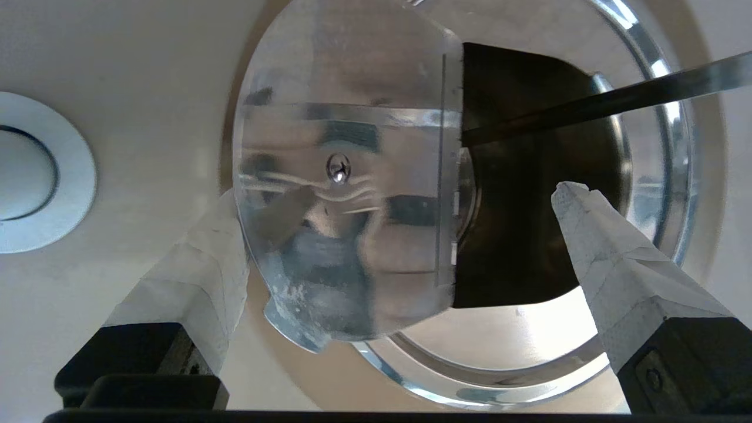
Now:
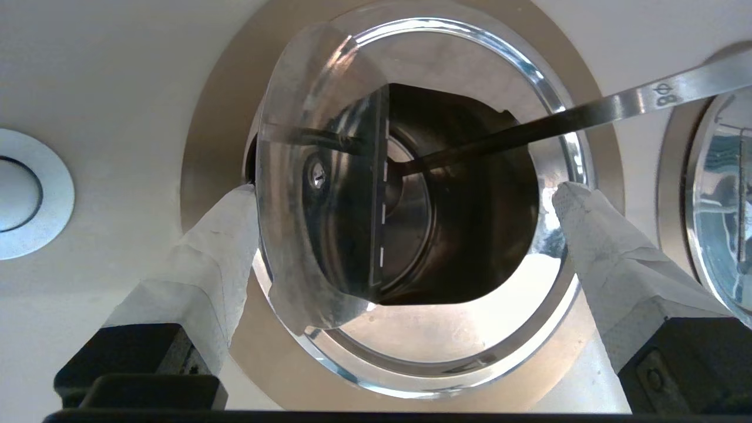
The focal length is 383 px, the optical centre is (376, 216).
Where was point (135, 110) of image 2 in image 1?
[163, 73]
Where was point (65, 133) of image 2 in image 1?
[81, 100]
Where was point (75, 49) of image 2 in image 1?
out of view
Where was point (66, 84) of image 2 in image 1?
[80, 38]
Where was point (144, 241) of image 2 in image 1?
[177, 231]
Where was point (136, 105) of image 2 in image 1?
[164, 66]
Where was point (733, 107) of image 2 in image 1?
out of view
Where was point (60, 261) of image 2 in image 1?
[81, 253]
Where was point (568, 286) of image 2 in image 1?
hidden
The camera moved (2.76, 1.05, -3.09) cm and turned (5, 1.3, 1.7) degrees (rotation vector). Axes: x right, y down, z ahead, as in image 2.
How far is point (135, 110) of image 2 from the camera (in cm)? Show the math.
Match in image 1: (163, 73)
Lens distortion: small
Corrected for the turn = (163, 73) rotated by (-5, -1.3, -1.7) degrees = (154, 115)
Shift in x = 154 - 135 = 19 px
Pixels from centre = 154 - 376 = -222 px
Depth = (focal length × move right - pixels from centre × move ahead) / shift = (383 × 2.76 - (-222) × (-3.09)) / 19 = (1057.08 - 685.98) / 19 = 371.1 / 19 = 19.5 cm
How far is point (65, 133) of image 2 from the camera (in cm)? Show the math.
Match in image 1: (81, 100)
Lens distortion: small
Corrected for the turn = (81, 100) rotated by (-5, -1.3, -1.7) degrees = (71, 143)
Shift in y = 143 - 133 = 10 px
Pixels from centre = 143 - 216 = -73 px
Depth = (focal length × move down - pixels from centre × move ahead) / shift = (383 × 1.05 - (-73) × (-3.09)) / 10 = (402.15 - 225.57) / 10 = 176.58 / 10 = 17.7 cm
